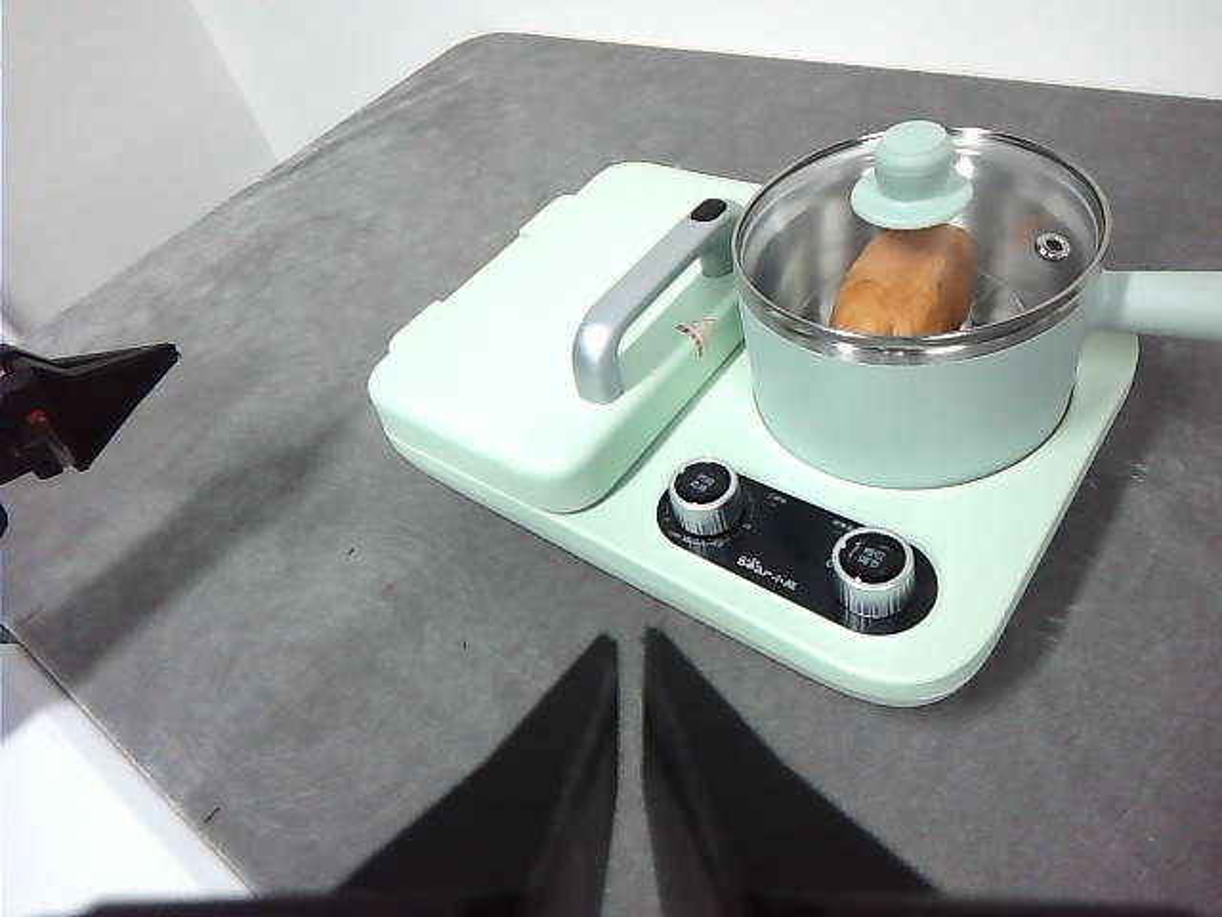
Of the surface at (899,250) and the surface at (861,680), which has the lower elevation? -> The surface at (861,680).
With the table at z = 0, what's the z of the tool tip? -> 10.6 inches.
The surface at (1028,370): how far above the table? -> 4.5 inches.
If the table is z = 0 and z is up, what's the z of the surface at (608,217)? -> 3.5 inches.
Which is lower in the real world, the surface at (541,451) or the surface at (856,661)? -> The surface at (856,661).
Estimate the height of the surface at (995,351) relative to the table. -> 5.2 inches.
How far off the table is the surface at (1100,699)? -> 0.0 inches.
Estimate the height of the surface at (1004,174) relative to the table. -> 5.8 inches.
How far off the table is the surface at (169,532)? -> 0.0 inches.
